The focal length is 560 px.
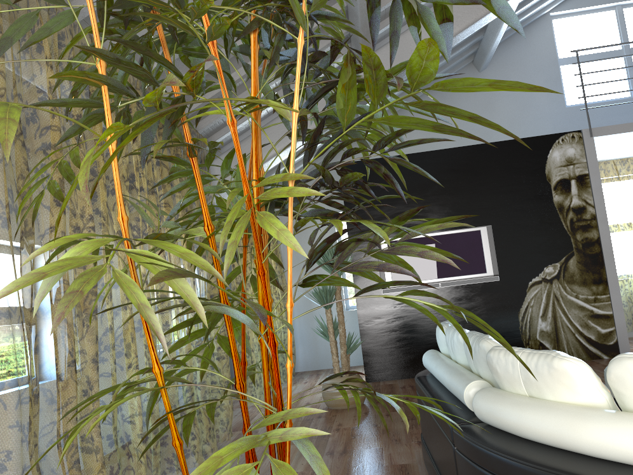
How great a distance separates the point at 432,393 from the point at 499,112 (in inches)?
258

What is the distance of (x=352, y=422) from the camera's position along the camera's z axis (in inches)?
180

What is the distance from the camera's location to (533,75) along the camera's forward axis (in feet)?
27.3

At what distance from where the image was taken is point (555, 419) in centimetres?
156

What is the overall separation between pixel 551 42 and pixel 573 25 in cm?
50

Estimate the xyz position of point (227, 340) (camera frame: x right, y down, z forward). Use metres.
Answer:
(-0.22, 0.25, 1.37)

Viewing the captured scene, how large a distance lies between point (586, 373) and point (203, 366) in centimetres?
105

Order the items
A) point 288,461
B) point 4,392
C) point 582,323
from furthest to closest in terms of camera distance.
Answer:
point 582,323
point 4,392
point 288,461

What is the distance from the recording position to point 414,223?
6629 millimetres

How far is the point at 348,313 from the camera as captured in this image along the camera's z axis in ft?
27.1

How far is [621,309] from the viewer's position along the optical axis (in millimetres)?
6291

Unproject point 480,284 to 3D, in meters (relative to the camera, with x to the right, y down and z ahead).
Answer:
(1.88, 0.54, 6.48)

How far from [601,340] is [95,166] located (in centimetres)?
645

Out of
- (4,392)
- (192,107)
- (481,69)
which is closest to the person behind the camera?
(192,107)

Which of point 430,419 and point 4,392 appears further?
point 4,392

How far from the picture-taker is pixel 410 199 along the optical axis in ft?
21.8

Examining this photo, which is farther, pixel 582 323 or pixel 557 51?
pixel 557 51

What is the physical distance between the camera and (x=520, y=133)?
8.26 meters

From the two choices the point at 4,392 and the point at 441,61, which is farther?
the point at 441,61

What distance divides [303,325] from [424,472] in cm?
525

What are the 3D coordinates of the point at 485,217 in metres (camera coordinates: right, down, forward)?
(1.97, -0.23, 6.55)

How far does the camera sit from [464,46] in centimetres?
752

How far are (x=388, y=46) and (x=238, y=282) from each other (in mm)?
10691
